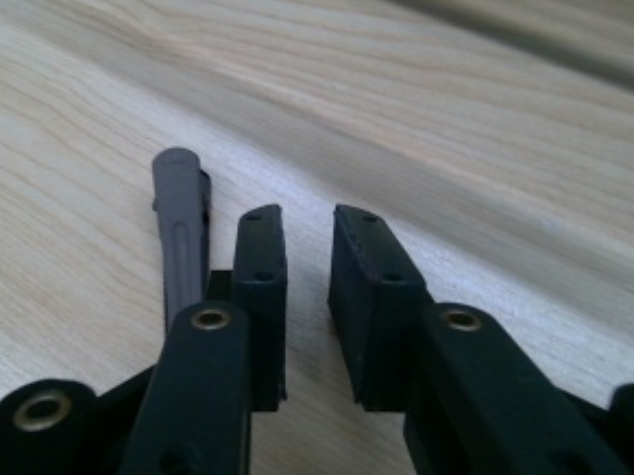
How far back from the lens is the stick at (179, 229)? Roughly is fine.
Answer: Roughly 11 cm.
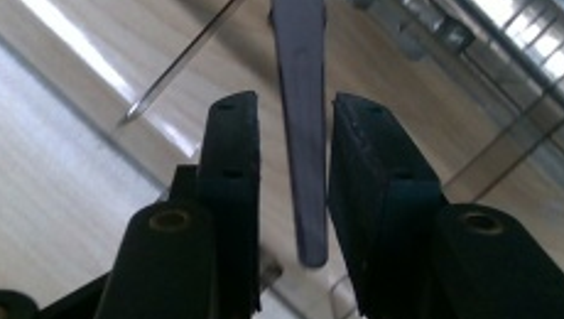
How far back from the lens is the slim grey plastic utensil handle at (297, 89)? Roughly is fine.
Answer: Roughly 9 cm.
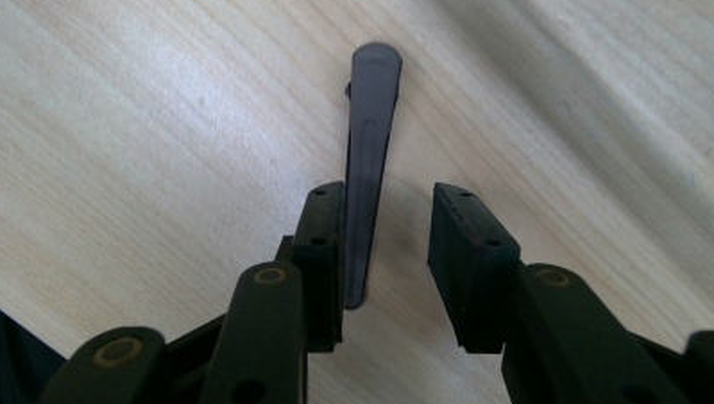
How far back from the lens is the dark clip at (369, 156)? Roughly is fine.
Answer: Roughly 11 cm.
